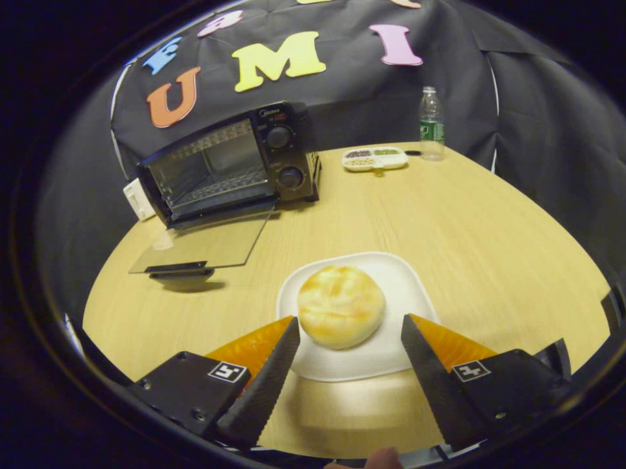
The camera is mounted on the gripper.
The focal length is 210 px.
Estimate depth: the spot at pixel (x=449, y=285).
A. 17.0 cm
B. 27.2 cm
A. 17.0 cm
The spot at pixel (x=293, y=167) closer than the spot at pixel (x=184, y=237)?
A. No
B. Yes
B. Yes
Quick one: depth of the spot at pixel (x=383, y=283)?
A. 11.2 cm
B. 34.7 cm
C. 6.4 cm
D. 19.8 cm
D. 19.8 cm
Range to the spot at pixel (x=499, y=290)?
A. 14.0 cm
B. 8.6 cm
A. 14.0 cm
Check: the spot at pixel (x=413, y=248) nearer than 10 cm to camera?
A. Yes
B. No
B. No
